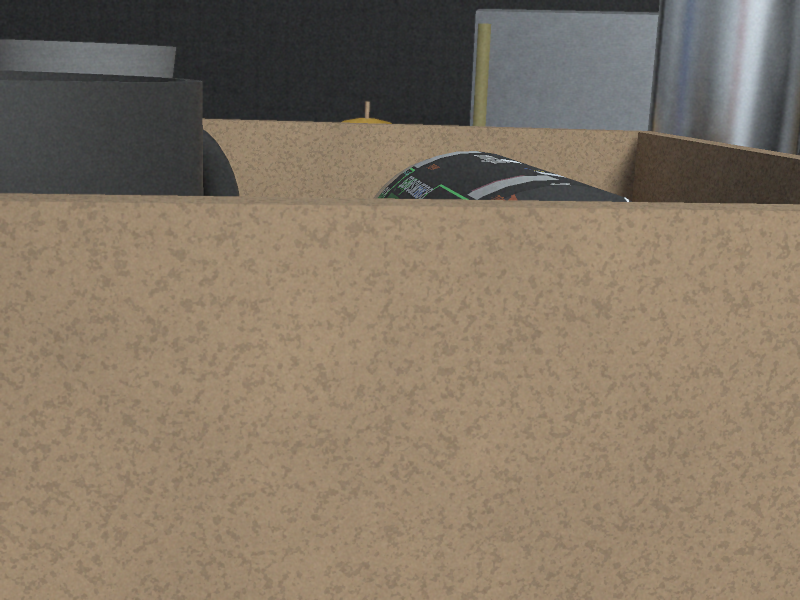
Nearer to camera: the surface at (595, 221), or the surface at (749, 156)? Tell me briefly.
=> It looks like the surface at (595, 221) is nearer.
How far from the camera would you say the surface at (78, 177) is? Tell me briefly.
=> The depth is 6.4 inches.
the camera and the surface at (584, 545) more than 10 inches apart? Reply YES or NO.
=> NO
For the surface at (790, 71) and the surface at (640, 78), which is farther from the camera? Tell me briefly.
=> It's the surface at (640, 78).
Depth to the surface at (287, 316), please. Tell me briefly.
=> Looks like 5.4 inches.
